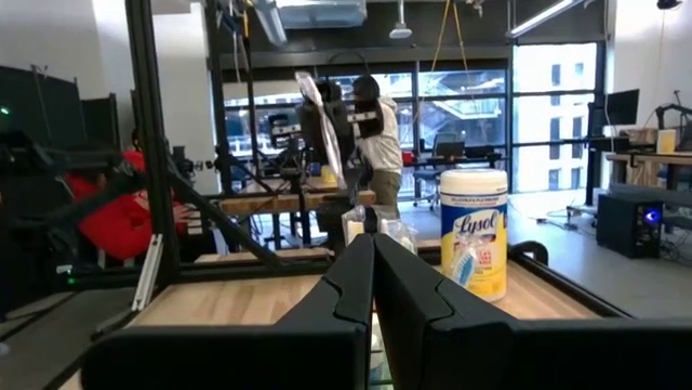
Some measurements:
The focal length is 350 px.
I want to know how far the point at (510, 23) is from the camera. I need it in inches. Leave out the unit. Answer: 179.1
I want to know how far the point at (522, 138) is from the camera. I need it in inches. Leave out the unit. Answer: 190.6
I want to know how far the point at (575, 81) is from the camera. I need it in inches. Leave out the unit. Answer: 185.6
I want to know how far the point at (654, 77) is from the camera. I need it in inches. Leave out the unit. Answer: 168.1
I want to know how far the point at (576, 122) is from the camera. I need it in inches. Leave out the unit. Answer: 187.7
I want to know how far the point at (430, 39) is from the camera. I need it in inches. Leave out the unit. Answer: 181.6
